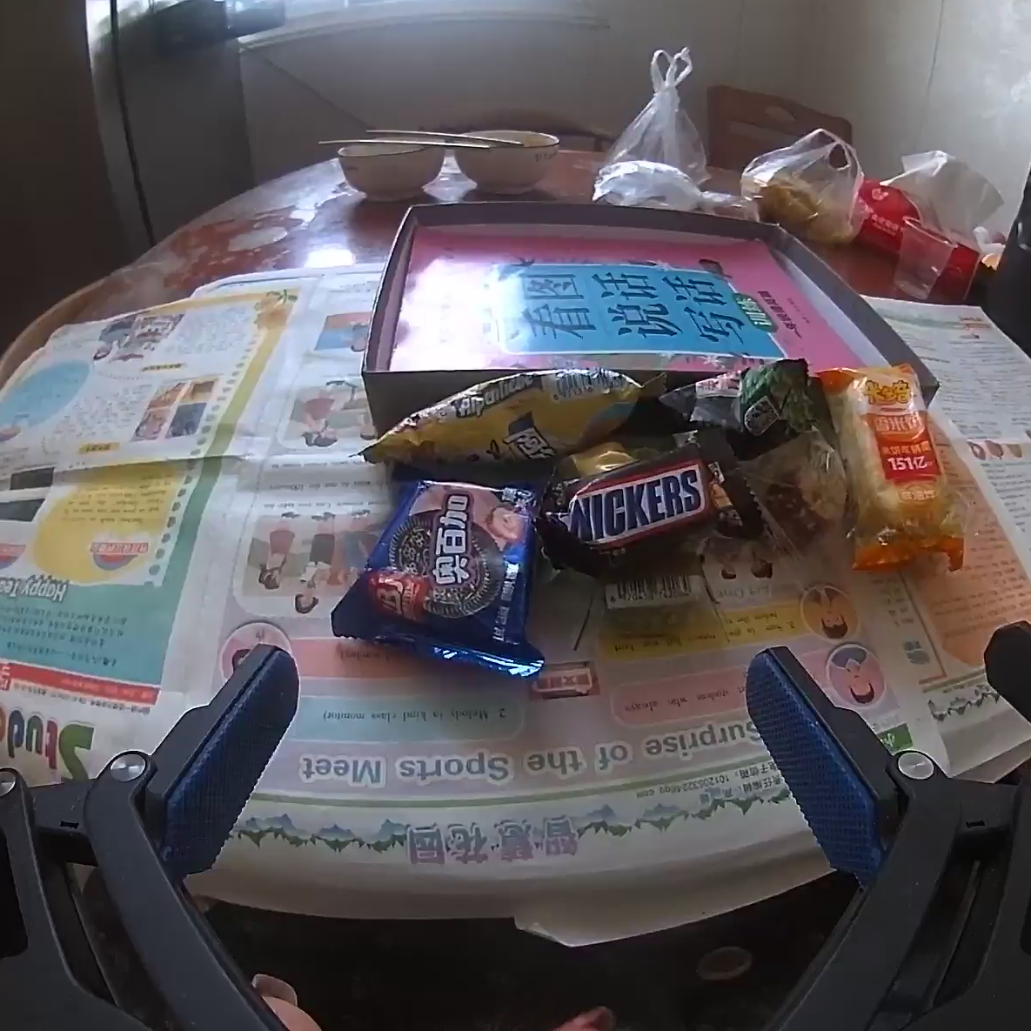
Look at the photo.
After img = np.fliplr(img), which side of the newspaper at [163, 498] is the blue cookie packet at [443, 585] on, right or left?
Left

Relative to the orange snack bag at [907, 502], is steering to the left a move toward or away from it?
Away from

